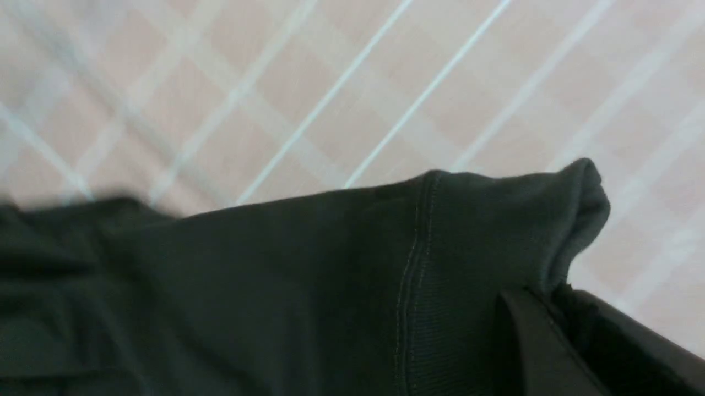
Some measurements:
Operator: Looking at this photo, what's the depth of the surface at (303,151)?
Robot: 0.279 meters
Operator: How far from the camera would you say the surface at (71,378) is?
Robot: 0.262 meters
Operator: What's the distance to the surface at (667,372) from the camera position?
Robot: 0.083 meters
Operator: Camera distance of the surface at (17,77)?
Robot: 0.282 meters
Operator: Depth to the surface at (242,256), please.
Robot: 0.257 meters
